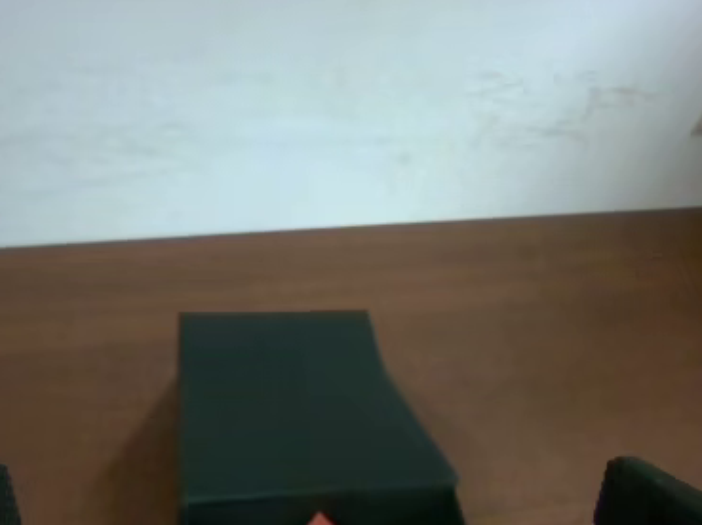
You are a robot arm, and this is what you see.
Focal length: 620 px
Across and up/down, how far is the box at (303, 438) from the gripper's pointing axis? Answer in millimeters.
Shift 6 millimeters to the left and 259 millimeters down.
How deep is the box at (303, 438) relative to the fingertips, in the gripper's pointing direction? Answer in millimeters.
312 millimeters more.
